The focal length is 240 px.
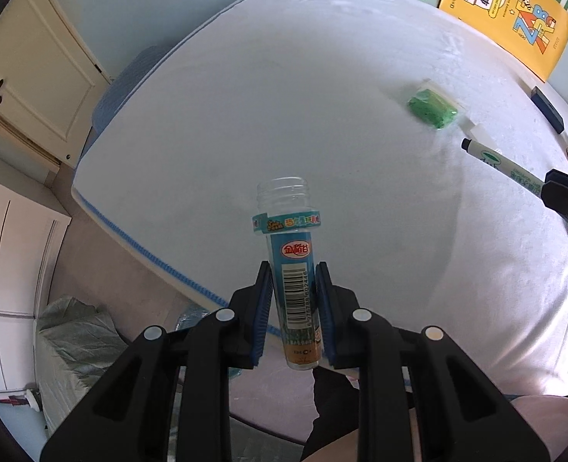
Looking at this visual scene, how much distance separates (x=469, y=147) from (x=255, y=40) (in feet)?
0.925

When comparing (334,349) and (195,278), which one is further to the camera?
(195,278)

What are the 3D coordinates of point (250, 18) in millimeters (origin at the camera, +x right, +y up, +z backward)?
(-58, 327, -257)

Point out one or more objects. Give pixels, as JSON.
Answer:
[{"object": "bag-lined bin", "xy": [77, 345]}, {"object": "empty clear plastic tube", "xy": [291, 252]}]

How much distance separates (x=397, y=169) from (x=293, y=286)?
14.2 cm

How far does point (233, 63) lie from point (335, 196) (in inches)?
8.07

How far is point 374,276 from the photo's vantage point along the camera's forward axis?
0.164 m

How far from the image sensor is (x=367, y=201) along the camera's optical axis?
17.8 centimetres

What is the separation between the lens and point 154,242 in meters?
0.180

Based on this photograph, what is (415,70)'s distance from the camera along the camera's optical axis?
8.21 inches

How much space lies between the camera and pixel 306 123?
0.198 meters

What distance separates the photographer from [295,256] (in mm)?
106

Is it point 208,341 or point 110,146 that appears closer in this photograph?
point 208,341

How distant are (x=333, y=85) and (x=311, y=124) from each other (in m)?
0.061

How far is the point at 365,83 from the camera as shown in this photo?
0.206 metres

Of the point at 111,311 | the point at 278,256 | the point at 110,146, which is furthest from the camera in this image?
the point at 111,311

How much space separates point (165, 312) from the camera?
35.15 inches

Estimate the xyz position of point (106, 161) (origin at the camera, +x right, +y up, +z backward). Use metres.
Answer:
(-0.203, 0.075, -0.207)
